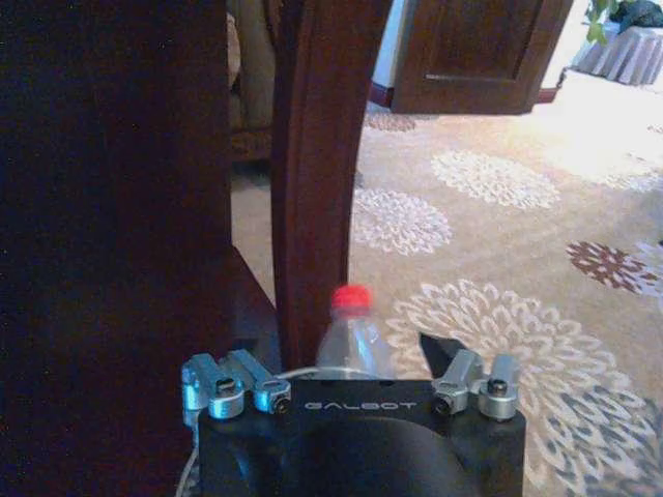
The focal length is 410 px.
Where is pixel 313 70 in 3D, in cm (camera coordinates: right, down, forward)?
(-1.0, -12.9, 28.9)

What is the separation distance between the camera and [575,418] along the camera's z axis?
0.656 m

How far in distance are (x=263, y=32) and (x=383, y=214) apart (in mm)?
542

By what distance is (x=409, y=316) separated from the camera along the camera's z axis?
2.633ft

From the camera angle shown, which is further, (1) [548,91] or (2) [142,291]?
(1) [548,91]

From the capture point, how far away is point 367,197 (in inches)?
46.89

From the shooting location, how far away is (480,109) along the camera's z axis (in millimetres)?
2038

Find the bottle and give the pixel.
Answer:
[350, 337]

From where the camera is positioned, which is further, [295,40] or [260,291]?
[260,291]

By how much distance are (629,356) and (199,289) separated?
2.728ft

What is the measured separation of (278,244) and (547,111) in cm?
254.5

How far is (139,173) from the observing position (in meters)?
0.620

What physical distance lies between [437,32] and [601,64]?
9.313 ft

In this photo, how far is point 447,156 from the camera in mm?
1536

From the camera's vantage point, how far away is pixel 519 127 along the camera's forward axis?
6.580ft

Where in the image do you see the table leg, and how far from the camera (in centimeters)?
(311,186), 34.6 centimeters

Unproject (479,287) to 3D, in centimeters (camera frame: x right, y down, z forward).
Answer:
(34.0, 8.3, 90.9)

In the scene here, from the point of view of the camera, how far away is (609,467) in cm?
59.0

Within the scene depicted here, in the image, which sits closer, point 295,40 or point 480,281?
point 295,40
